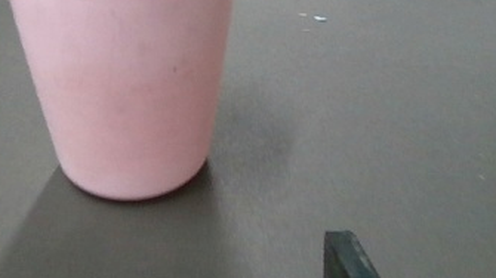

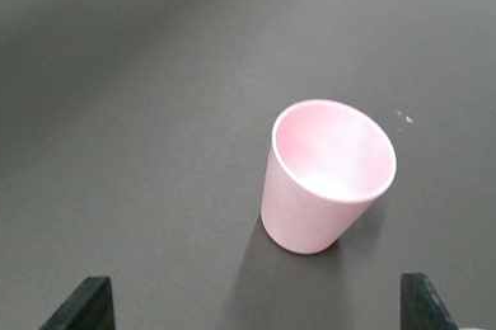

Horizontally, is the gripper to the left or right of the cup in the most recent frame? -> left
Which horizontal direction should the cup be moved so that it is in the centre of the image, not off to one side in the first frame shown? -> right
